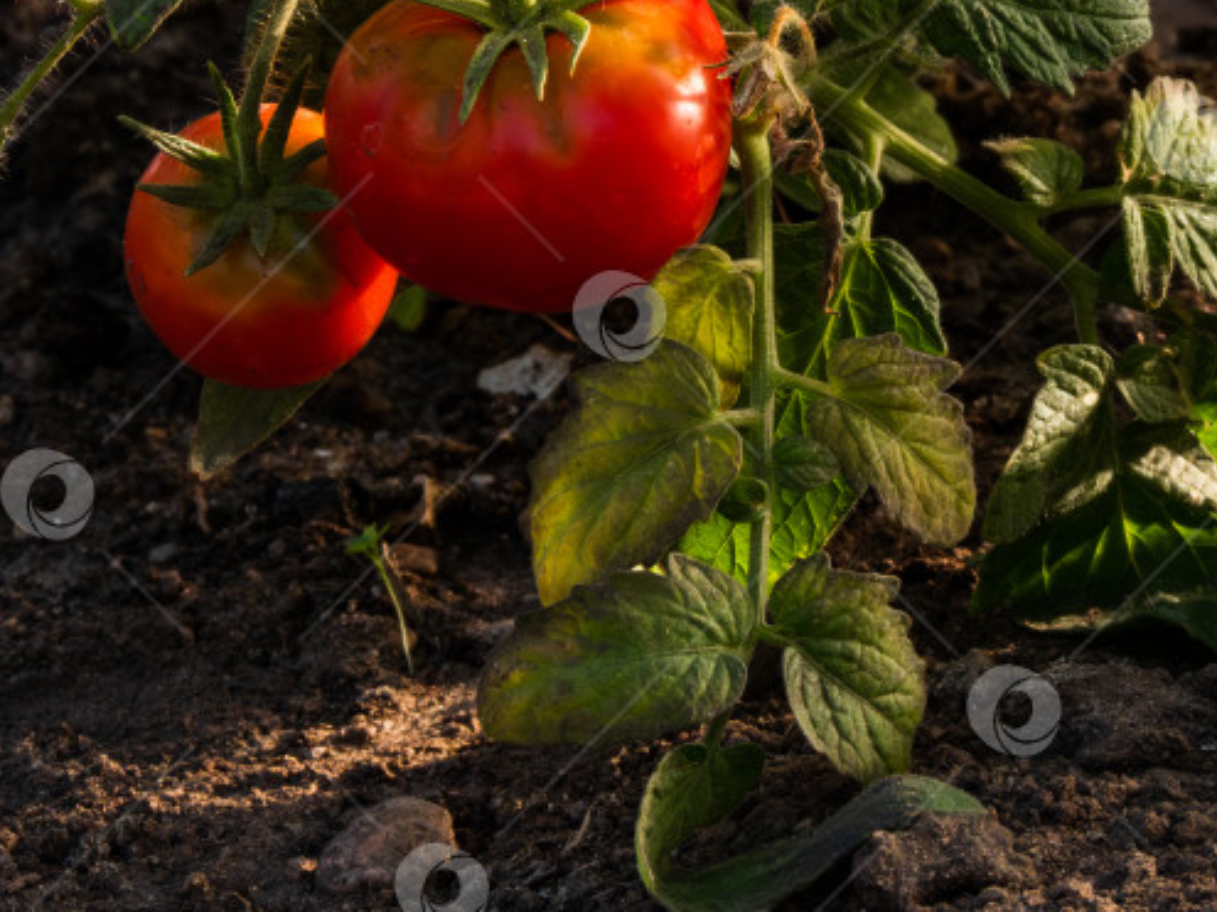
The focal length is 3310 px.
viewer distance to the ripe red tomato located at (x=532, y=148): 57.3cm
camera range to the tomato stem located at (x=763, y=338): 60.8cm
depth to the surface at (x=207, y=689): 68.6cm
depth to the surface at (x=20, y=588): 72.4cm
